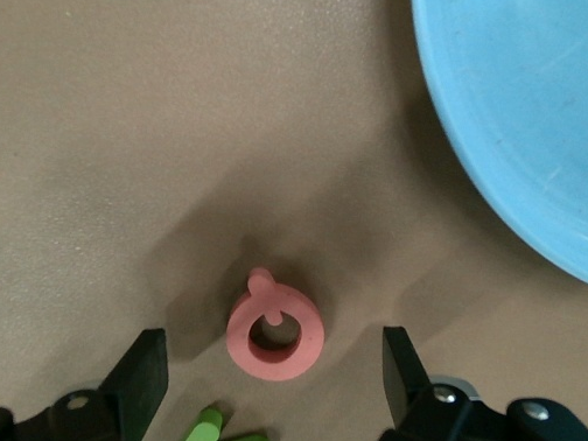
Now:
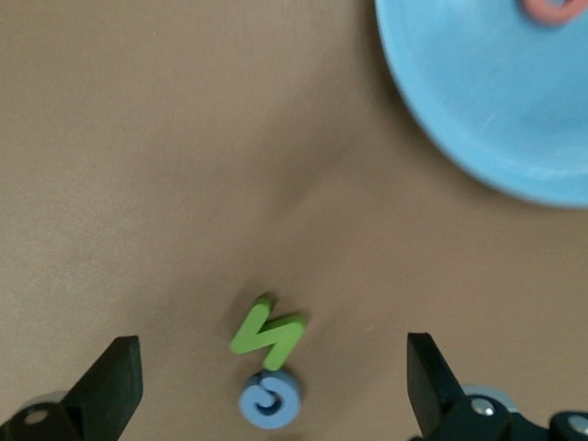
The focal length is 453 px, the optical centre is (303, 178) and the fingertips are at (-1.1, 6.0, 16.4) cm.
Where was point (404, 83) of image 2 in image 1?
[443, 100]
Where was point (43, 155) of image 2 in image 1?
out of view
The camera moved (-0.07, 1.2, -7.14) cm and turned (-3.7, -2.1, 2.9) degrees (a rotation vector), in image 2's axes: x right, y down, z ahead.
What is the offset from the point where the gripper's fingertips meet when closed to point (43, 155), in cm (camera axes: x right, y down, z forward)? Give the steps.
Match in image 1: out of view, so can't triangulate
Depth by eye: about 21.8 cm
Right of the camera = (x - centre x) * depth / focal length = (43 - 303) * 21.8 / 453 = -12.5 cm
Down from the camera = (y - centre y) * depth / focal length = (155 - 178) * 21.8 / 453 = -1.1 cm
Offset = (right, down, depth) - fingertips = (-12.5, -1.1, 21.8) - (-1.1, 6.0, 16.4) = (-11.4, -7.1, 5.4) cm
Between the fingers? no
